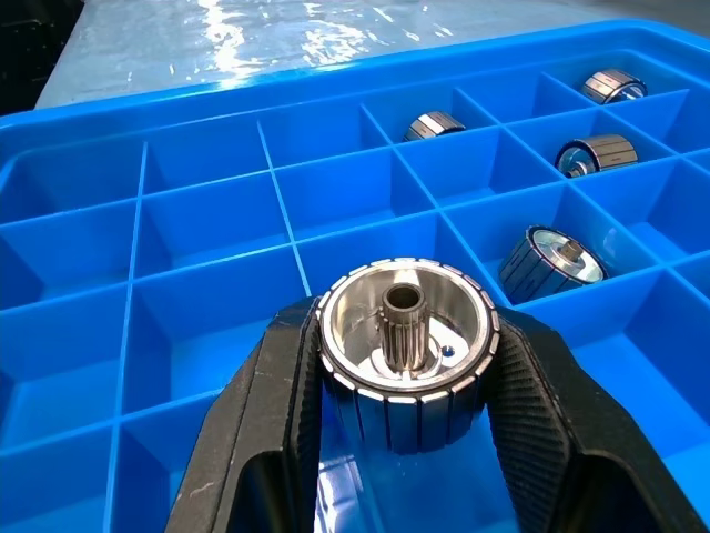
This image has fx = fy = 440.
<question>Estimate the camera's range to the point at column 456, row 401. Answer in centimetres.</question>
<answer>Roughly 7.3 centimeters.</answer>
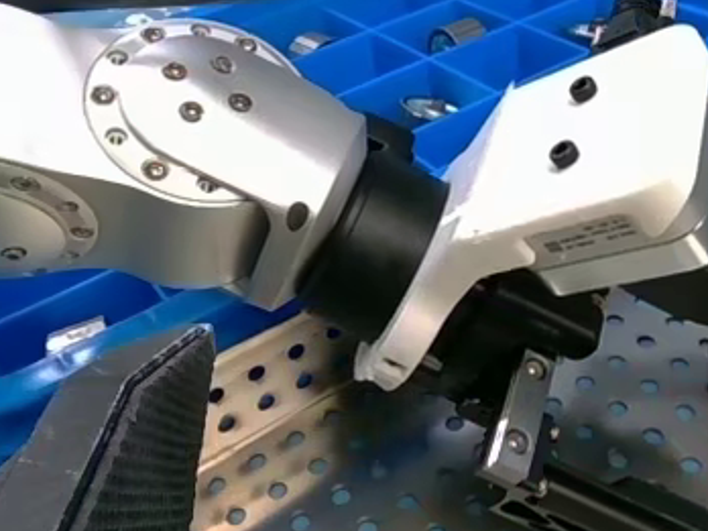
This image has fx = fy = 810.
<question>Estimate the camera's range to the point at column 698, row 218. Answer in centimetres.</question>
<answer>Roughly 13.8 centimeters.</answer>
